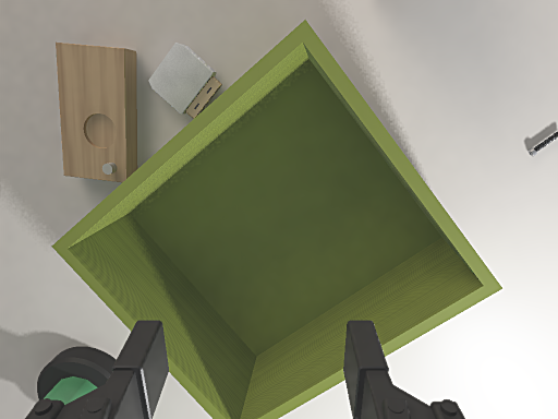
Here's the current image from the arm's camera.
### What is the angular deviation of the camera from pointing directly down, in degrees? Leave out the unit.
17

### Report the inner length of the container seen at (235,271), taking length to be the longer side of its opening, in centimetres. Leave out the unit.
19.0

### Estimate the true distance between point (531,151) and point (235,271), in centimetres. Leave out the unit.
24.3

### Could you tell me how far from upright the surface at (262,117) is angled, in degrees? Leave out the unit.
90

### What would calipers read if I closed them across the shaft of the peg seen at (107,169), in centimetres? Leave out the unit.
0.8

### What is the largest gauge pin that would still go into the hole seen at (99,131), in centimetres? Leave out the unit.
2.7

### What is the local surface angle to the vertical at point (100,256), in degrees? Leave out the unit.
0

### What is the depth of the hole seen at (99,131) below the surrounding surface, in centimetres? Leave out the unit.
0.3

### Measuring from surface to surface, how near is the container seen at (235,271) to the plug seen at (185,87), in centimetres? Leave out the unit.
1.4

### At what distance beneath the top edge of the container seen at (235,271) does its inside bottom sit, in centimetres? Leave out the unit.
8.3

